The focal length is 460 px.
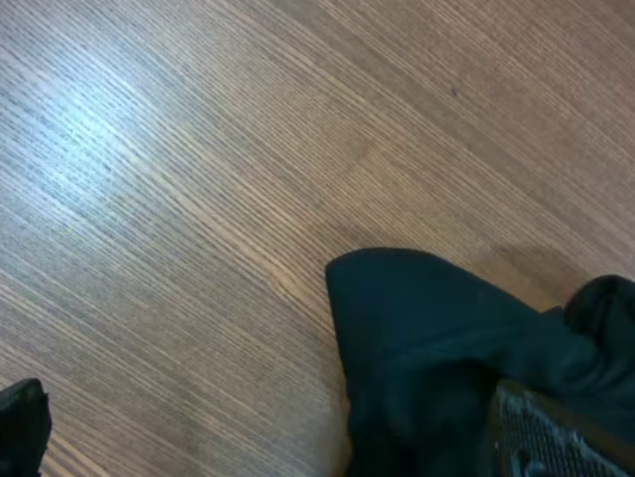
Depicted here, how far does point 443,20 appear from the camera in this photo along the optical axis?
28.1 centimetres

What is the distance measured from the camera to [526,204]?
0.288 metres

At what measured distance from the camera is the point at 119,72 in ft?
0.744

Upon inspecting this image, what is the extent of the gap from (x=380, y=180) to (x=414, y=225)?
0.032 meters

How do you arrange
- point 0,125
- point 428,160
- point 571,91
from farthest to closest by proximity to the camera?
point 571,91, point 428,160, point 0,125

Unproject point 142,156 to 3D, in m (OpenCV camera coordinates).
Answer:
(-0.091, -0.042, 0.227)

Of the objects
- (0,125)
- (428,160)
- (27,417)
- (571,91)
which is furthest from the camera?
(571,91)

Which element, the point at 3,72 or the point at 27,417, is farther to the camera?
the point at 3,72

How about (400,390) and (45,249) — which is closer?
(45,249)

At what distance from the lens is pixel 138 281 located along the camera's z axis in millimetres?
223

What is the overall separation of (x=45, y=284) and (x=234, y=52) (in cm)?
15.5

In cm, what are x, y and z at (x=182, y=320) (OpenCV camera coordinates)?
(-6.9, 4.2, 22.8)

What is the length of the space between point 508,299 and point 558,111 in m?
0.126

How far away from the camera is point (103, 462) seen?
0.698 feet

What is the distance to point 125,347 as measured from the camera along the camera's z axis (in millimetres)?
219

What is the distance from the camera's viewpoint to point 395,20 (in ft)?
0.893

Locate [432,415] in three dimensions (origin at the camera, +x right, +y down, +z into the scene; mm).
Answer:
(61, 95, 250)

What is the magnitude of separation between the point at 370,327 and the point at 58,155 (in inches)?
7.23

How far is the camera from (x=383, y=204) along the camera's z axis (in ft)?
0.860

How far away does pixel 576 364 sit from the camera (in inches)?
10.68

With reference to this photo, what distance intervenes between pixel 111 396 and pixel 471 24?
0.964ft

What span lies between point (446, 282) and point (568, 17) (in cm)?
19.4
